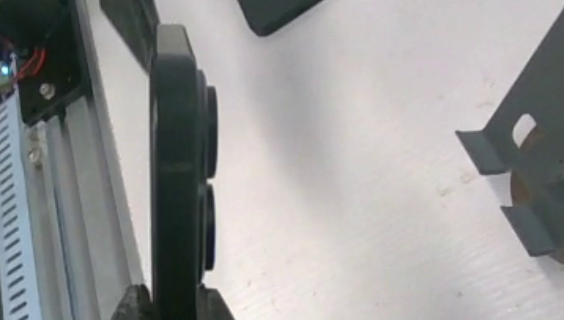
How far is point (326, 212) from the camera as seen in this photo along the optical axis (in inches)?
15.50

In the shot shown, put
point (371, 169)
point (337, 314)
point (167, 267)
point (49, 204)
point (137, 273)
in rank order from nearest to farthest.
point (167, 267) → point (337, 314) → point (371, 169) → point (137, 273) → point (49, 204)

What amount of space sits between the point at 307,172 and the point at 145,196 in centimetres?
12.1

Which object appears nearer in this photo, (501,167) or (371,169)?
(501,167)

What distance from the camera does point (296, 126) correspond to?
1.406ft

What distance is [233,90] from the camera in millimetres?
466

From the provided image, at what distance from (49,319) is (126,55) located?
0.213 m

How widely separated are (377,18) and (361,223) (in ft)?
0.442

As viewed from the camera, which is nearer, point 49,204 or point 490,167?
point 490,167

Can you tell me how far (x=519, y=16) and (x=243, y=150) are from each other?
173mm

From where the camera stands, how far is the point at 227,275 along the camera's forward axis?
15.92 inches

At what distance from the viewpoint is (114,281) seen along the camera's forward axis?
445 millimetres

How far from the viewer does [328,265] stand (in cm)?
37.8

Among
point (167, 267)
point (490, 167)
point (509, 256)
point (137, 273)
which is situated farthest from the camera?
point (137, 273)

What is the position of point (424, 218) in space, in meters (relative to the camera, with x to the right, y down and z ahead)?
(0.073, 0.031, 0.366)

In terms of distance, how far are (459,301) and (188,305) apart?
0.255m

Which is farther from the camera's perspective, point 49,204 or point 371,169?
point 49,204

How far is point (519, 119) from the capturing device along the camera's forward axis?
306 mm

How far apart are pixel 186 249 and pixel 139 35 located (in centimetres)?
16.3

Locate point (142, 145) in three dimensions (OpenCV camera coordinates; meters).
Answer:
(-0.101, -0.010, 0.484)

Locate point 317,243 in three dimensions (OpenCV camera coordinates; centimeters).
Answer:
(1.9, 4.7, 38.7)

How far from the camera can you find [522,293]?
329 mm

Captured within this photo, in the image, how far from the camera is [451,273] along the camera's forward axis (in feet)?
1.141
